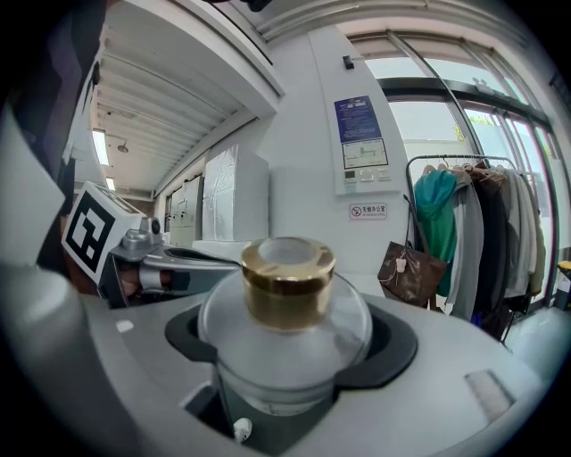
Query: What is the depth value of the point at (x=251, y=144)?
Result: 53.7 inches
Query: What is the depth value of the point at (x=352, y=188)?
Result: 32.1 inches
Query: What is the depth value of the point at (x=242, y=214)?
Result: 34.2 inches
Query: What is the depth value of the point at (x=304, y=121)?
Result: 41.2 inches
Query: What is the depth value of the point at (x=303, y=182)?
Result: 40.7 inches
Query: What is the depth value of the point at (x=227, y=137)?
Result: 64.1 inches
